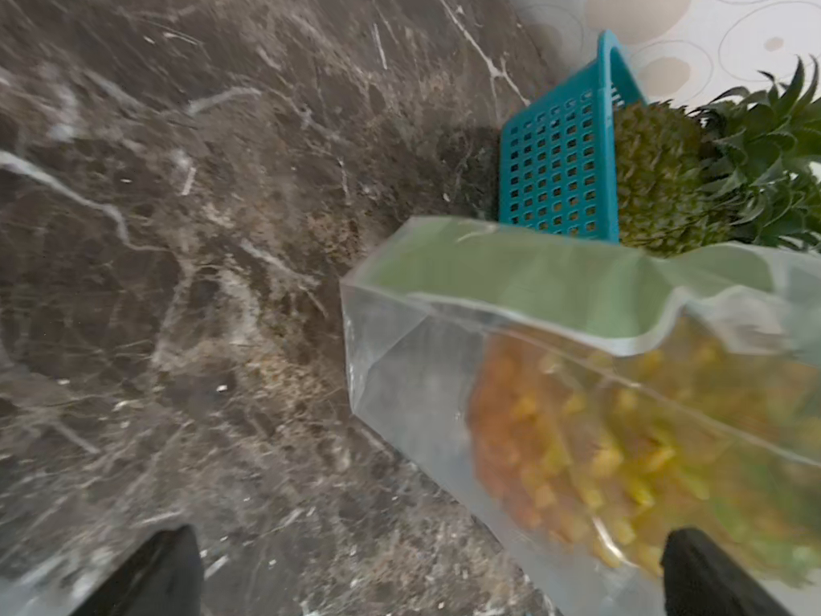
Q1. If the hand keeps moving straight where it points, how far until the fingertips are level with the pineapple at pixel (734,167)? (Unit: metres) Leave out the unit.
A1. 0.292

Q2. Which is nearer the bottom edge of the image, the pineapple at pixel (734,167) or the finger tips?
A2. the finger tips

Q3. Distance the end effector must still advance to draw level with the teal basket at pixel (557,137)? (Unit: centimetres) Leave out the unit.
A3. 34.2

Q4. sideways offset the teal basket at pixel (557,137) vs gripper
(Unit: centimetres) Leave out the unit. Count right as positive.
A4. 10.2

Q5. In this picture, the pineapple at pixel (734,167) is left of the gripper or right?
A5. right

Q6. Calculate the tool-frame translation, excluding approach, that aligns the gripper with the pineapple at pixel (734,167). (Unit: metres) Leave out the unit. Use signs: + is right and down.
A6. [0.212, 0.030]

